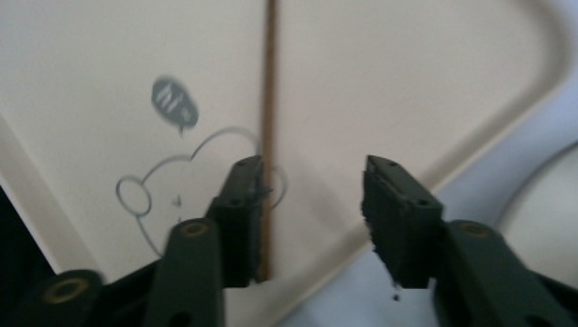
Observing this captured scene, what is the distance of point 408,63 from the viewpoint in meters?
0.158

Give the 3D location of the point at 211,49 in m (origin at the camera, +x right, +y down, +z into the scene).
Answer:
(-0.042, -0.062, 0.162)

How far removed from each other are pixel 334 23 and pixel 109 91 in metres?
0.127

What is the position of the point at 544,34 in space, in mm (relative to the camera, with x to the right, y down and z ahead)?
(134, -67, 154)

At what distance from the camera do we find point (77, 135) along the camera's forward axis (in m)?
0.154

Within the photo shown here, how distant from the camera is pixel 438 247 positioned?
7.2cm

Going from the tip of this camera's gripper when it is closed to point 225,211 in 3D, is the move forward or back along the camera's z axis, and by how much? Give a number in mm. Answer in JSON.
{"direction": "back", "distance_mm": 39}

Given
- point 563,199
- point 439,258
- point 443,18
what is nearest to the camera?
point 439,258

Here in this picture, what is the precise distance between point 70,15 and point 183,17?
0.064 metres

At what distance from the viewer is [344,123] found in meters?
0.153

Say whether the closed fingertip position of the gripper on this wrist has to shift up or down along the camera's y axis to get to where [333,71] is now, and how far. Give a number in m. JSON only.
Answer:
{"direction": "up", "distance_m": 0.055}

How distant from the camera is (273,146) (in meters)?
0.152

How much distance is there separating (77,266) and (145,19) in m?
0.134

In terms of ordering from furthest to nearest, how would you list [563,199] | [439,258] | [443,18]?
[443,18]
[563,199]
[439,258]

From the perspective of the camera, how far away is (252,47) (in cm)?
16.1

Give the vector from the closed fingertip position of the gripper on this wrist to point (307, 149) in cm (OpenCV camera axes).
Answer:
(0.1, -1.4, 3.9)

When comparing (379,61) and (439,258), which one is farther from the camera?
(379,61)

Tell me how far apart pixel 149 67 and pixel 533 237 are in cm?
20.9

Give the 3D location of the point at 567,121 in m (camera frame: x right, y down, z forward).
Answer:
(0.146, -0.022, 0.154)

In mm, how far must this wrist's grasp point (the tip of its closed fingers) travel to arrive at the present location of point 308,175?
37

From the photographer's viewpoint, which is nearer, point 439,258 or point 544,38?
point 439,258

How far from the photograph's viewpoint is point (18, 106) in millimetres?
157

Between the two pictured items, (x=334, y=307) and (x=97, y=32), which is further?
(x=97, y=32)

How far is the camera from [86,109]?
15.7 cm

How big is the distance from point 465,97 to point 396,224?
0.368 ft

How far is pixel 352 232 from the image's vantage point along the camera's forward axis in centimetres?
14.4

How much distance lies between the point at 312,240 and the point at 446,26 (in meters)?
0.135
